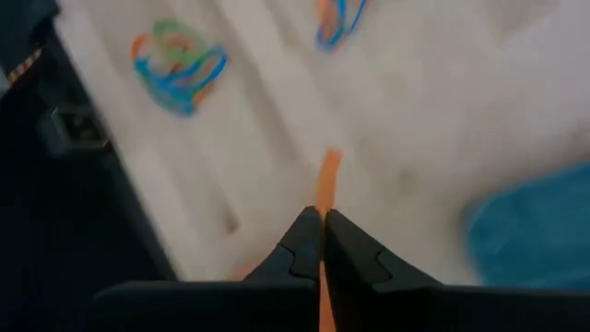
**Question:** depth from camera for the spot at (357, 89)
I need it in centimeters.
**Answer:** 26.7 centimeters

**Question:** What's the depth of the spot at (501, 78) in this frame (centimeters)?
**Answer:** 23.8 centimeters

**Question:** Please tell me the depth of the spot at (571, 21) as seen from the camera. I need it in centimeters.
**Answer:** 22.5 centimeters

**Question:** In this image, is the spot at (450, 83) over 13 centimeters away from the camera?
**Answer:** yes

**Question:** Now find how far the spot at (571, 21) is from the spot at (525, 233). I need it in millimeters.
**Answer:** 165 millimeters

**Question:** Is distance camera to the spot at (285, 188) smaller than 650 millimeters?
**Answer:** yes

